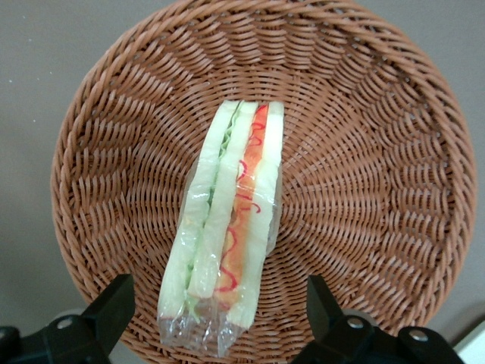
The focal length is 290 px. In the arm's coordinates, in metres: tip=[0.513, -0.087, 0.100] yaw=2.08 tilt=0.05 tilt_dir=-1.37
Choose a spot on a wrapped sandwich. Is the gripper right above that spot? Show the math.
Wrapped sandwich: at (228, 228)
Spot straight below the gripper: (222, 280)
Error right in the image ≈ 0.004 m
Error up in the image ≈ 0.031 m
Image right, in the arm's axes = (cos(yaw), sin(yaw)) = (cos(2.08), sin(2.08)) = (-0.487, 0.873)
Image up, in the arm's axes = (-sin(yaw), cos(yaw)) = (-0.873, -0.487)
Move = error right * image right + error up * image up = 0.004 * (-0.487, 0.873) + 0.031 * (-0.873, -0.487) = (-0.029, -0.012) m
New position = tip + move = (0.513, -0.087) + (-0.029, -0.012) = (0.484, -0.099) m
Distance to move = sqrt((-0.029)^2 + (-0.012)^2) = 0.031 m
Lined up (within 0.02 m)? 0.031 >= 0.02, so no
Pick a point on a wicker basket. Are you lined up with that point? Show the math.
Wicker basket: at (379, 151)
Spot straight below the gripper: (222, 280)
Error right in the image ≈ 0.118 m
Error up in the image ≈ 0.066 m
Image right, in the arm's axes = (cos(yaw), sin(yaw)) = (cos(2.08), sin(2.08)) = (-0.487, 0.873)
Image up, in the arm's axes = (-sin(yaw), cos(yaw)) = (-0.873, -0.487)
Move = error right * image right + error up * image up = 0.118 * (-0.487, 0.873) + 0.066 * (-0.873, -0.487) = (-0.115, 0.071) m
New position = tip + move = (0.513, -0.087) + (-0.115, 0.071) = (0.398, -0.016) m
Distance to move = sqrt((-0.115)^2 + 0.071^2) = 0.135 m
Lined up (within 0.02 m)? 0.135 >= 0.02, so no
